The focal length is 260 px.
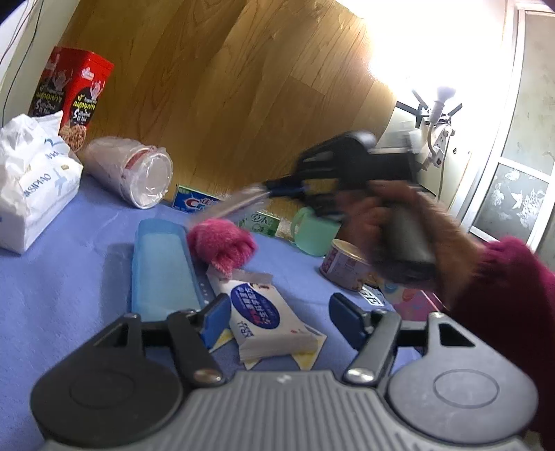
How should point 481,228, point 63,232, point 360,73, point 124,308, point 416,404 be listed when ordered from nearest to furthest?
1. point 416,404
2. point 124,308
3. point 63,232
4. point 360,73
5. point 481,228

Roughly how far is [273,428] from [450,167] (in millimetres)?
880

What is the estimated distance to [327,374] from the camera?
0.198 ft

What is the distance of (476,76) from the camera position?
1.621 feet

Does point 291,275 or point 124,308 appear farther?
point 291,275

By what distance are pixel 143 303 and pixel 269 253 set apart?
0.859 feet

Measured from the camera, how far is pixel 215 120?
1.454 feet

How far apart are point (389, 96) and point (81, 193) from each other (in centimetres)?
65.1

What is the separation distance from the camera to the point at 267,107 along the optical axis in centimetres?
46.0

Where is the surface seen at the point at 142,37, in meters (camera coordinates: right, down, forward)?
(-0.262, -0.375, 0.317)

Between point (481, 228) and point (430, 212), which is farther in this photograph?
point (481, 228)

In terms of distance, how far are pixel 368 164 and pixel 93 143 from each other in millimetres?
408

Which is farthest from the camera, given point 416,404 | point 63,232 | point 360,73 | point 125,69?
point 360,73

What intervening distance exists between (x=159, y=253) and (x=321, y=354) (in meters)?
0.169

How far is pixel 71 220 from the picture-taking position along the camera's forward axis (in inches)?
8.09

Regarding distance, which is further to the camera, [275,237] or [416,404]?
[275,237]

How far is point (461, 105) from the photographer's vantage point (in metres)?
0.563

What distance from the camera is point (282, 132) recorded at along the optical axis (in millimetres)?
492

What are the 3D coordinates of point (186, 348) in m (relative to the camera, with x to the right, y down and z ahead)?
(-0.030, 0.034, 0.070)

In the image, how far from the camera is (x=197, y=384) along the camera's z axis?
5.7cm

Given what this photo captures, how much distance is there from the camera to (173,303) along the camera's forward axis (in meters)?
0.155

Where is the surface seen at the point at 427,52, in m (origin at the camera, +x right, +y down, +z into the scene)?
(0.340, -0.437, 0.418)

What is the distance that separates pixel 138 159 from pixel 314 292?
296mm
